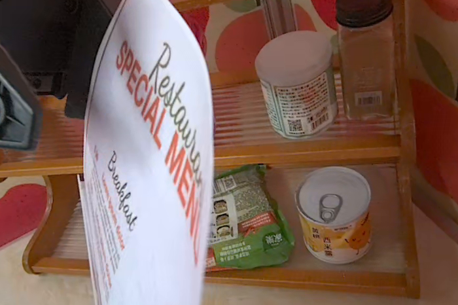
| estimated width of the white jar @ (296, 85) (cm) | 6.1 |
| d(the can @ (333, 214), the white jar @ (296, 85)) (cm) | 13.9 |
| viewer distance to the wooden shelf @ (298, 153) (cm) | 40.3 |
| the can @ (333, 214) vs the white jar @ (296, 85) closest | white jar |
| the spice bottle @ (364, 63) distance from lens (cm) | 37.1 |
